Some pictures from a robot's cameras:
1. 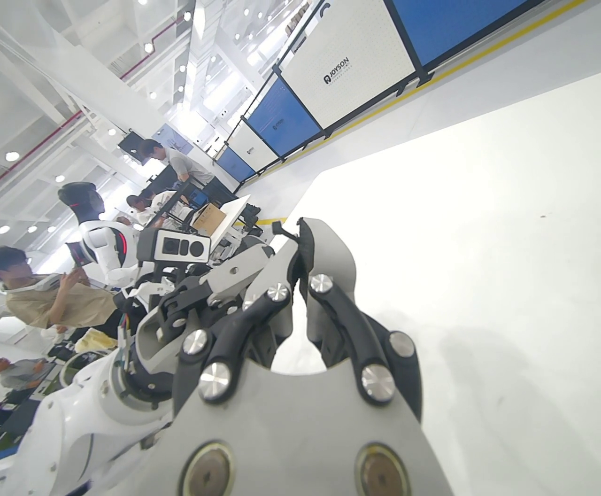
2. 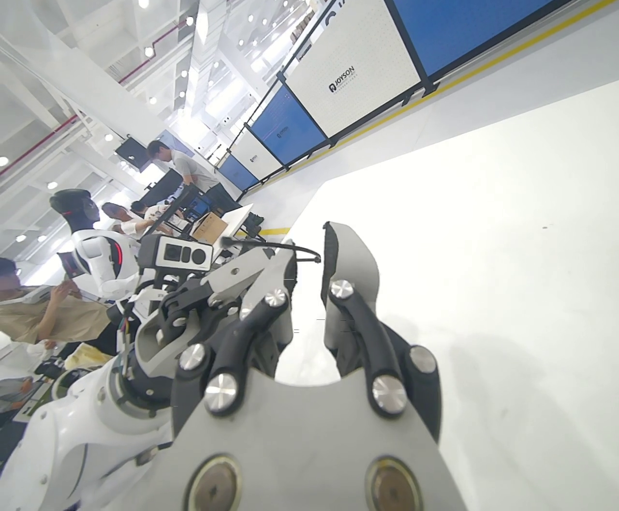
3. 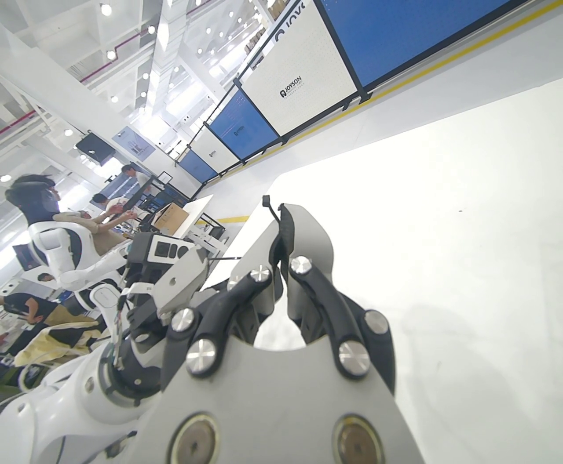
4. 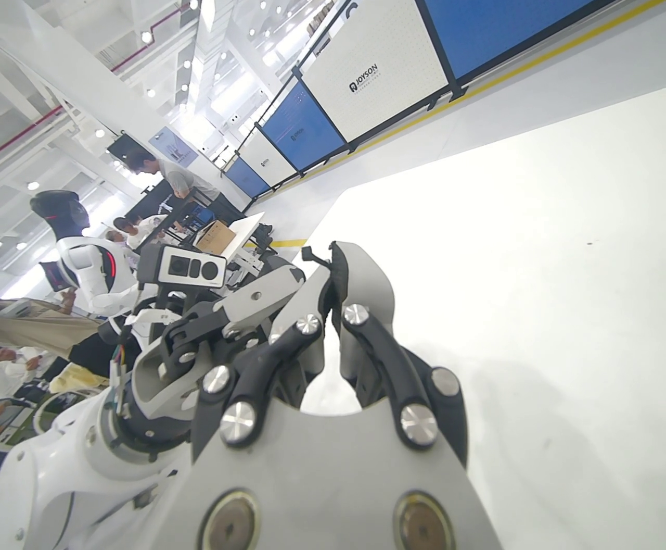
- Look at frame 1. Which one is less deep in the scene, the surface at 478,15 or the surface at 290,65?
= surface at 478,15
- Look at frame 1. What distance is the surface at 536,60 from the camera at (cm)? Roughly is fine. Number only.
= 119
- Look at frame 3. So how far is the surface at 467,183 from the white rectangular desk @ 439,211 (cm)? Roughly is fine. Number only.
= 5
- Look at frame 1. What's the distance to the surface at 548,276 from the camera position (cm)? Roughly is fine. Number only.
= 18
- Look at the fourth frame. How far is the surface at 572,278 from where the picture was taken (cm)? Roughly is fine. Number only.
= 21
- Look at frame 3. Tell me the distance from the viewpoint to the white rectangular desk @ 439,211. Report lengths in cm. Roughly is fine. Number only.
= 27
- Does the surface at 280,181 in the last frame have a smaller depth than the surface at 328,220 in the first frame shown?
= no
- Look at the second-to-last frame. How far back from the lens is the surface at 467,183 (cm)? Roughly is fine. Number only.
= 27
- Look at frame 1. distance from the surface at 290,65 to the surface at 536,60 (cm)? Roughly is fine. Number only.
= 214
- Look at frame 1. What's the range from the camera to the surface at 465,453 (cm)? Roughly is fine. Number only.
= 16
